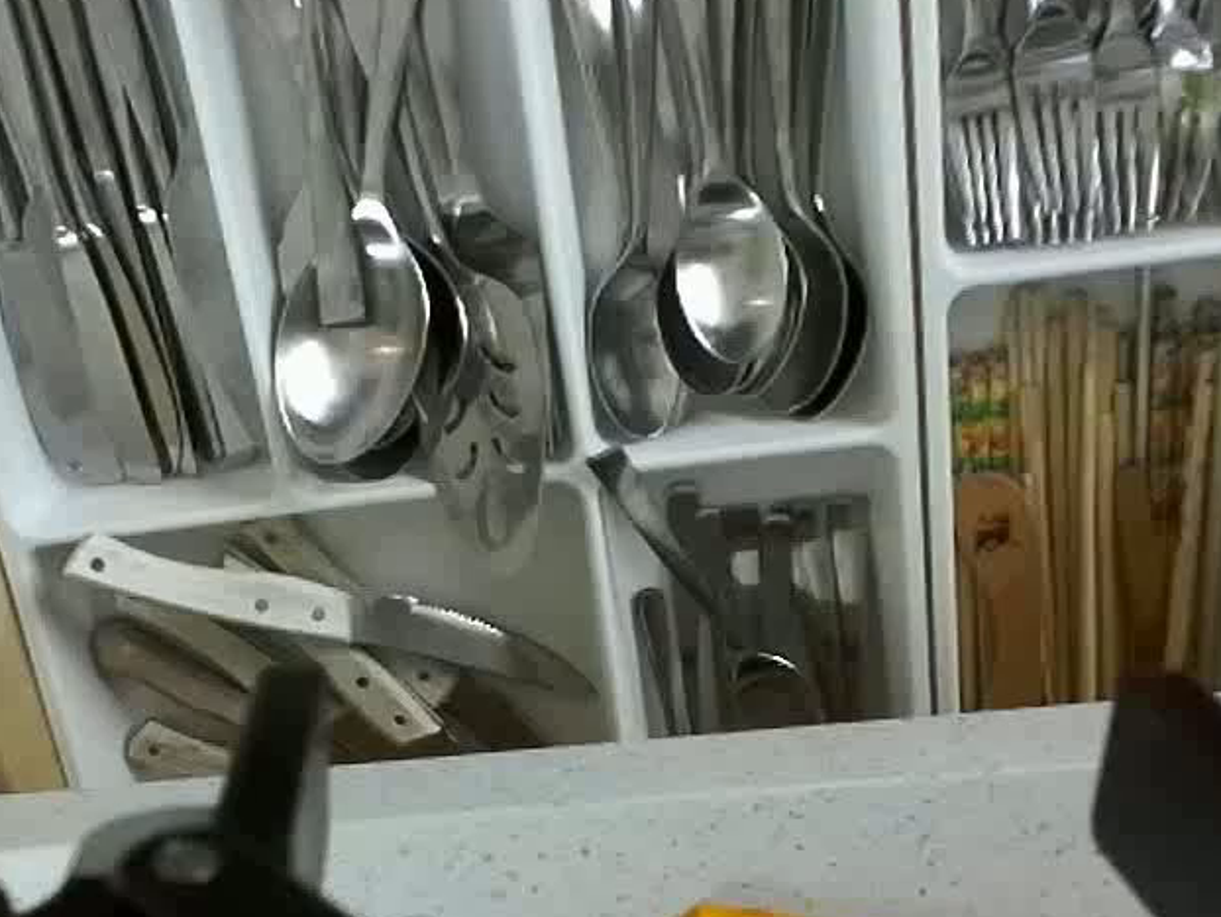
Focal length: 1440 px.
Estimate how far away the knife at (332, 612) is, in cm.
59.9
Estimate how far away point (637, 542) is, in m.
0.580
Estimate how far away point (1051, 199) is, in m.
0.506
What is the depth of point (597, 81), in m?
0.518
